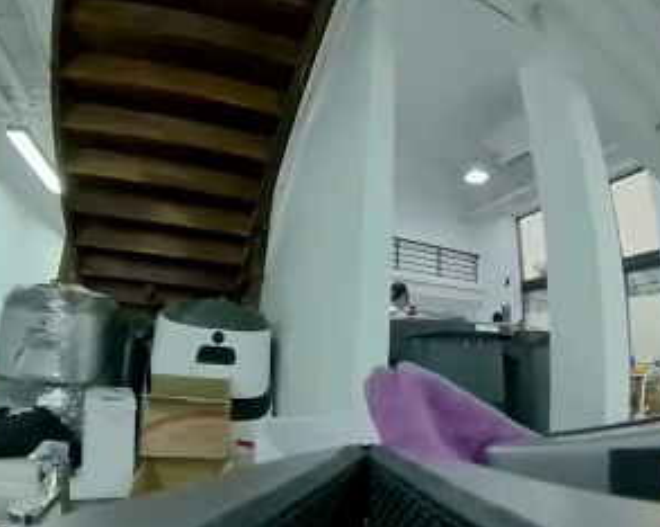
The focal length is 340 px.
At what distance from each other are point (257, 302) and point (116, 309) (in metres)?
1.20

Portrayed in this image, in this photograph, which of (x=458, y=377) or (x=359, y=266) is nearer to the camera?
(x=359, y=266)

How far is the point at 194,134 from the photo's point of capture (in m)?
1.77

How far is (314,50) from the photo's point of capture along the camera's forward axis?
1.68m

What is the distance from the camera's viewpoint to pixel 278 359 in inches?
71.03

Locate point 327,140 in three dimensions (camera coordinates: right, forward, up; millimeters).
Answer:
(-16, 1497, 553)

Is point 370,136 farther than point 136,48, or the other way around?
point 136,48

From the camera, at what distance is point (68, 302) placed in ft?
4.31

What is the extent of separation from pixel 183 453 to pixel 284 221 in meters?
1.47

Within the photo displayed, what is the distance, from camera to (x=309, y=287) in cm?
140.7

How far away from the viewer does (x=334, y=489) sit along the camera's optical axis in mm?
85

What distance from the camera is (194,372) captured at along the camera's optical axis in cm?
132.7

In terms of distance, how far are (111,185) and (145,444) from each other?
1.61 m

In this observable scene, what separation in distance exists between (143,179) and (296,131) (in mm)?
966

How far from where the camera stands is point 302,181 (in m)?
1.84

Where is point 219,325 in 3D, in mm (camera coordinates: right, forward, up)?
(-473, 1420, -260)

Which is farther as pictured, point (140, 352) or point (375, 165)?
point (140, 352)
